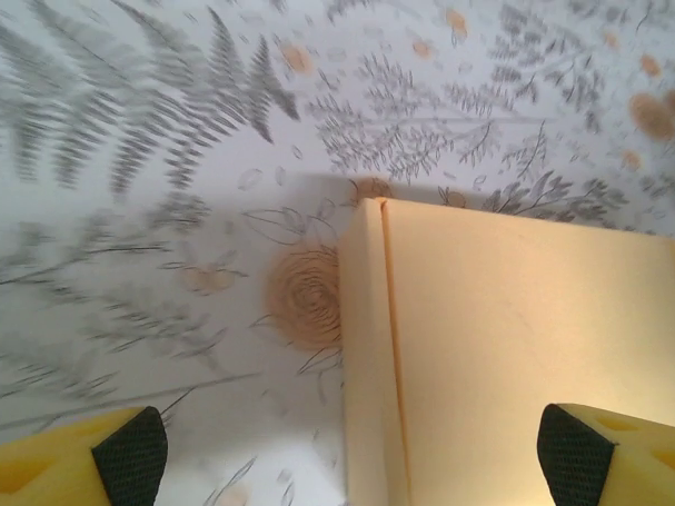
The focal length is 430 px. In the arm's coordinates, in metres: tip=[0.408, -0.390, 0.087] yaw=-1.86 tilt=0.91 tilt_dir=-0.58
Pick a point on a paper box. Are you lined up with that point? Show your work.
Paper box: at (485, 317)
Going straight down, the gripper lands at: (284, 437)
Error right in the image ≈ 0.059 m
Error up in the image ≈ 0.037 m
Image right, in the arm's axes = (cos(yaw), sin(yaw)) = (cos(-1.86), sin(-1.86)) = (-0.285, -0.958)
Image up, in the arm's axes = (-sin(yaw), cos(yaw)) = (0.958, -0.285)
Move = error right * image right + error up * image up = 0.059 * (-0.285, -0.958) + 0.037 * (0.958, -0.285) = (0.019, -0.067) m
Target = tip + move = (0.408, -0.390) + (0.019, -0.067) = (0.427, -0.457) m
Distance to move = sqrt(0.019^2 + (-0.067)^2) = 0.070 m
Lined up (within 0.02 m)? 0.070 >= 0.02, so no
